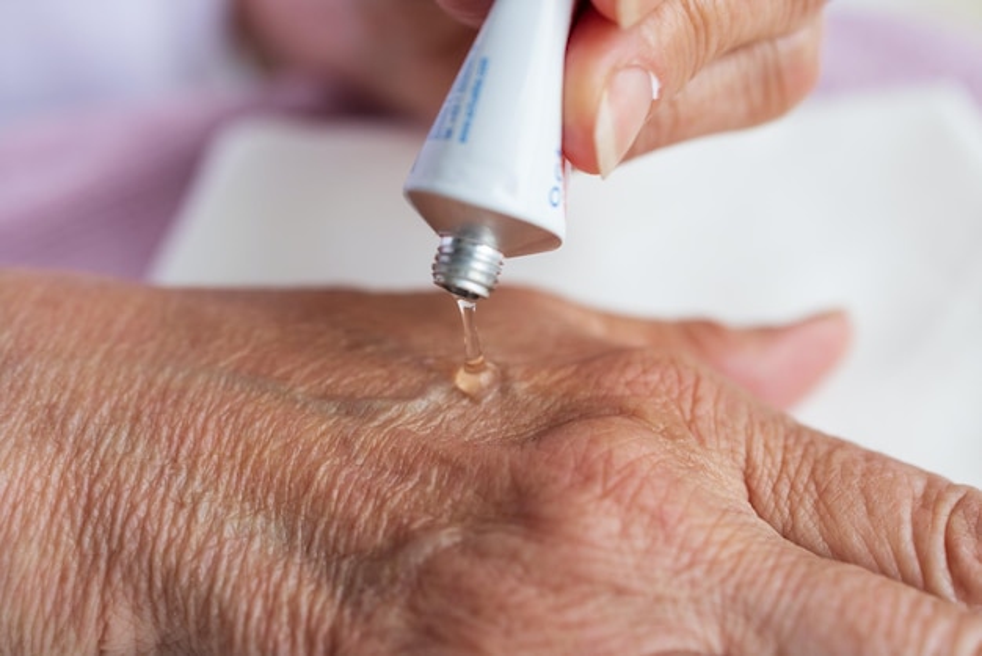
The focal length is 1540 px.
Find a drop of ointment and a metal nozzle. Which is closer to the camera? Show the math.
Drop of ointment: at (474, 358), depth ≈ 20.4 cm
Metal nozzle: at (468, 266), depth ≈ 17.6 cm
Compare the depths: 17.6 < 20.4
Answer: metal nozzle
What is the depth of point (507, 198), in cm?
17.1
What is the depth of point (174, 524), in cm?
19.2
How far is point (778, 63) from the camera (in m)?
0.228
